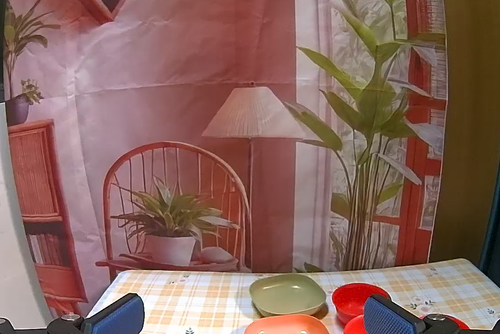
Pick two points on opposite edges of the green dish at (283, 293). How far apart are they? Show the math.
Actual span ≈ 16.0 cm
Edge pixels: (250, 295), (325, 293)
Span in pixels = sqrt((325 - 250)^2 + (295 - 293)^2) = 75 px
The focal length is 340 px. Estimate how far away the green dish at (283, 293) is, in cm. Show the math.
Distance from the camera = focal length * actual span / span in pixels = 340 * 16.0 / 75 = 72.5 cm
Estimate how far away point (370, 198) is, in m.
0.849
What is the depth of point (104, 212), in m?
0.916
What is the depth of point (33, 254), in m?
0.987
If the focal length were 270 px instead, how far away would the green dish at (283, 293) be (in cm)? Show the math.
Distance from the camera = focal length * actual span / span in pixels = 270 * 16.0 / 75 = 57.6 cm
